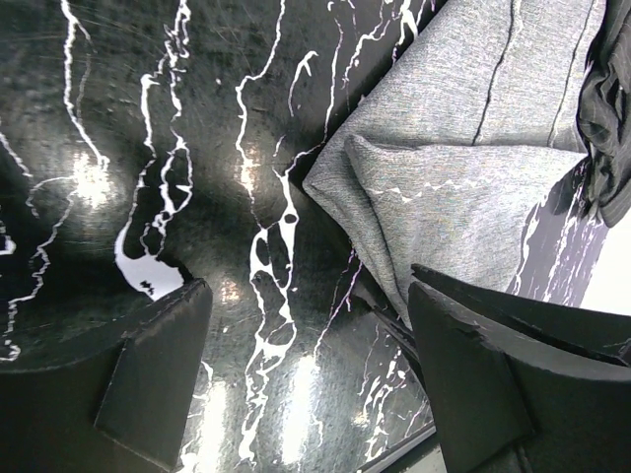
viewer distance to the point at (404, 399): 0.319 meters
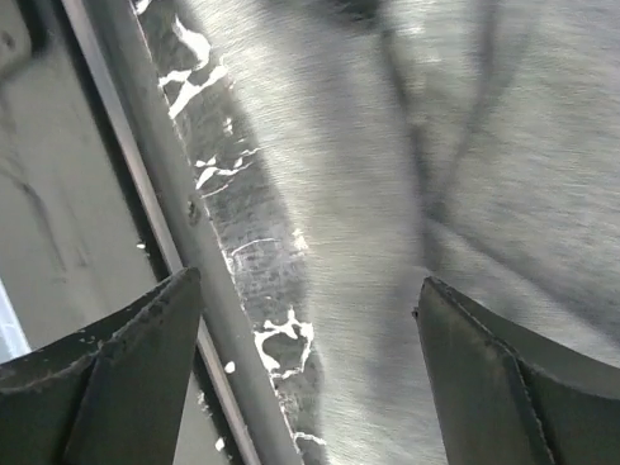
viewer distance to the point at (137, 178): 0.245 meters
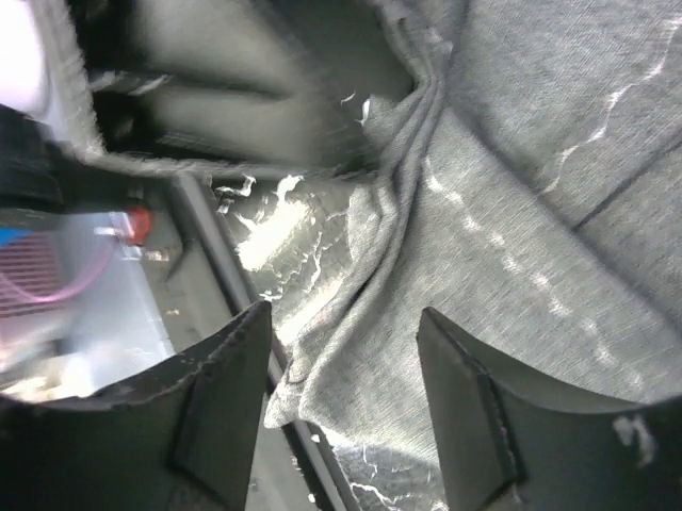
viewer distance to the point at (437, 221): 0.197 meters
